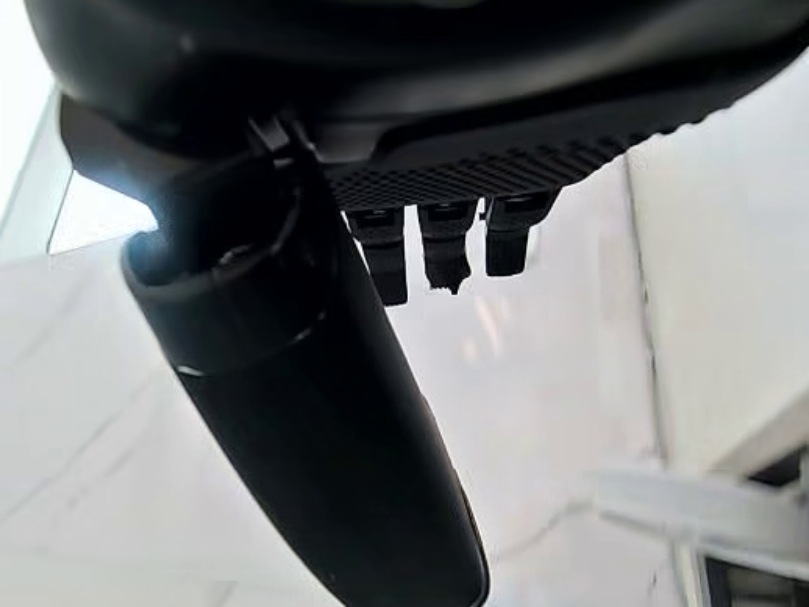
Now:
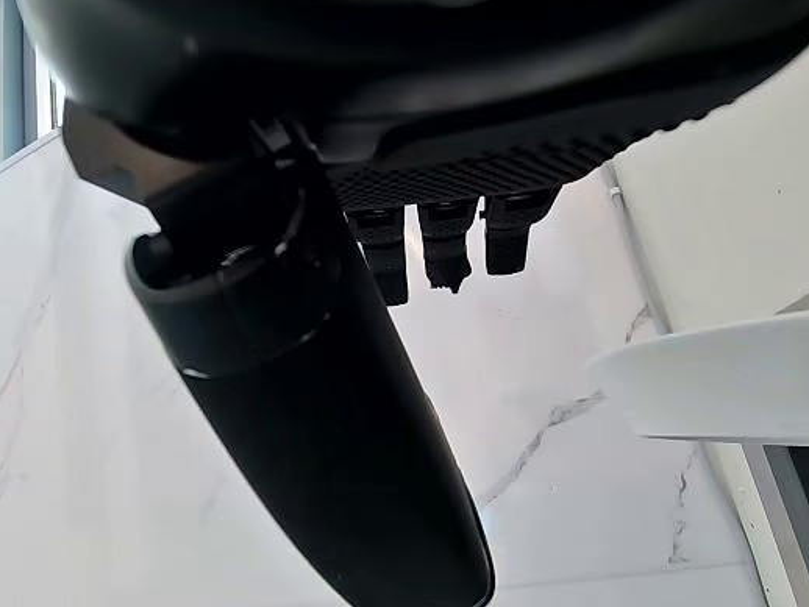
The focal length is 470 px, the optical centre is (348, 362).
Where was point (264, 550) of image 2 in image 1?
hidden
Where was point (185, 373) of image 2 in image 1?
on the gripper
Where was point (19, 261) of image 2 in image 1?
hidden
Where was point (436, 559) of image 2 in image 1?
on the gripper
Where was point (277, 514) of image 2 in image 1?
on the gripper
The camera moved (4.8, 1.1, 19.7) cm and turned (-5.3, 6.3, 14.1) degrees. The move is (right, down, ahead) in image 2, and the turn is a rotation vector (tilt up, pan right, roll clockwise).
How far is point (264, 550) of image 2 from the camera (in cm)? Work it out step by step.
Match in image 1: hidden, so can't triangulate
Depth by eye ~ 55.0 cm
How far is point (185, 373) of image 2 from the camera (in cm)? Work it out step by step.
Match in image 1: it moves with the camera, so can't triangulate
Depth by eye ~ 6.2 cm
